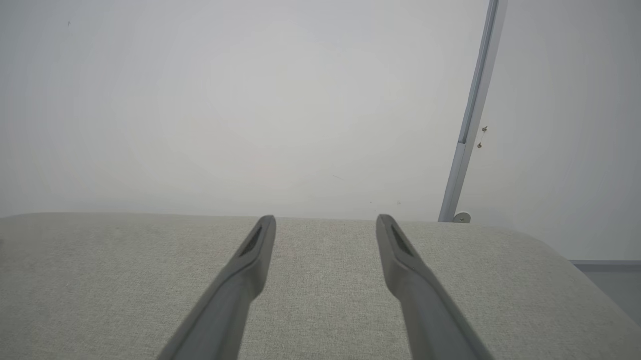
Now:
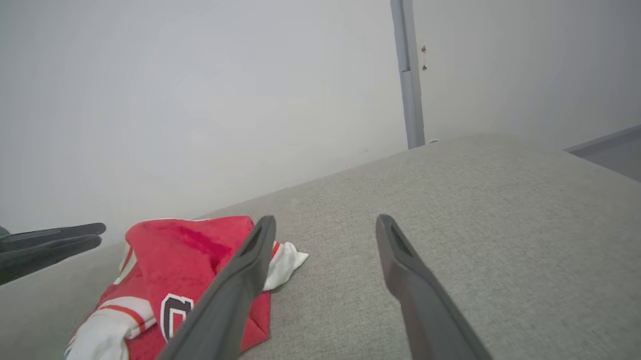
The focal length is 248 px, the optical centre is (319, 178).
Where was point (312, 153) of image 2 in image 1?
[347, 190]
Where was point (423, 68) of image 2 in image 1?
[478, 146]
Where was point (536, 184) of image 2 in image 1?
[564, 315]
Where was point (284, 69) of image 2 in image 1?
[350, 108]
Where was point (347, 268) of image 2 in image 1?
[370, 342]
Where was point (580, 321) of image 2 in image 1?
out of view
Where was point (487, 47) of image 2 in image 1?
[545, 146]
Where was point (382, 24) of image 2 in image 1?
[455, 96]
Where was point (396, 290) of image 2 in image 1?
on the gripper
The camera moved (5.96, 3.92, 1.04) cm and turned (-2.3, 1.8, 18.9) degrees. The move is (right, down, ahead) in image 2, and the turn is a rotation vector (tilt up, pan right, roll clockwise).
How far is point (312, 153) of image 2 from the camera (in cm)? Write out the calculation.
Match in image 1: (347, 190)
Lens distortion: small
Corrected for the turn = (347, 190) rotated by (2.3, -1.8, -18.9) degrees = (340, 172)
Disparity in x = 340 - 312 = 28 px
Pixels from centre = 340 - 319 = 21 px
Depth = (focal length × move right - pixels from centre × move ahead) / disparity = (248 × 5.96 - 21 × 1.04) / 28 = (1478.08 - 21.84) / 28 = 1456.24 / 28 = 52.0 cm
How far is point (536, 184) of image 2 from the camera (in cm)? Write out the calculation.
Match in image 1: (564, 315)
Lens distortion: too large to triangulate
Estimated depth ≈ 25.1 cm
